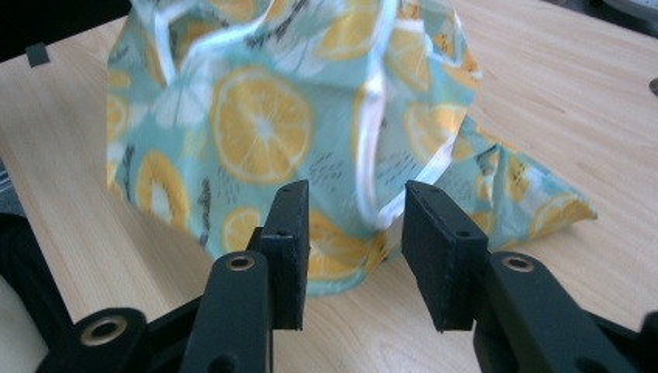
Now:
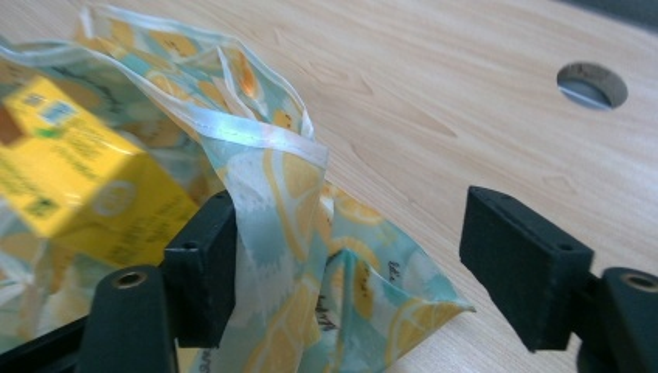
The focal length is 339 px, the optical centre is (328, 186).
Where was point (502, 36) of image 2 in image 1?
[600, 54]
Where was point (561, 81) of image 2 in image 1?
[652, 87]
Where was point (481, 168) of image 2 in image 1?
[587, 135]
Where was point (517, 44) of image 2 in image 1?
[613, 60]
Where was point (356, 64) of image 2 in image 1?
[482, 60]
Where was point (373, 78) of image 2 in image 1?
[496, 70]
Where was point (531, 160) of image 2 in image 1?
[629, 134]
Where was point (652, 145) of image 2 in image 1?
out of view
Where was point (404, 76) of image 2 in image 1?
[521, 72]
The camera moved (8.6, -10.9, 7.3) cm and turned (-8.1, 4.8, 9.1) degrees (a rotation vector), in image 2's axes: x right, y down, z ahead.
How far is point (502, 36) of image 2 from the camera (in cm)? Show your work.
In image 1: (600, 54)
Lens distortion: small
Corrected for the turn = (600, 54) rotated by (8.1, -4.8, -9.1) degrees = (547, -36)
Parallax in y = -36 - 36 = -72 px
Pixels from centre = -36 - 186 = -222 px
Depth = (focal length · move down - pixels from centre · move ahead) / parallax = (339 · (-10.9) - (-222) · 7.3) / (-72) = (-3695.1 - (-1620.6)) / (-72) = -2074.5 / (-72) = 28.8 cm
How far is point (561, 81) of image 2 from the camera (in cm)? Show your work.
In image 1: (652, 87)
Lens distortion: small
Corrected for the turn = (652, 87) rotated by (8.1, -4.8, -9.1) degrees = (597, -7)
Parallax in y = -7 - 81 = -88 px
Pixels from centre = -7 - 186 = -193 px
Depth = (focal length · move down - pixels from centre · move ahead) / parallax = (339 · (-10.9) - (-193) · 7.3) / (-88) = (-3695.1 - (-1408.9)) / (-88) = -2286.2 / (-88) = 26.0 cm
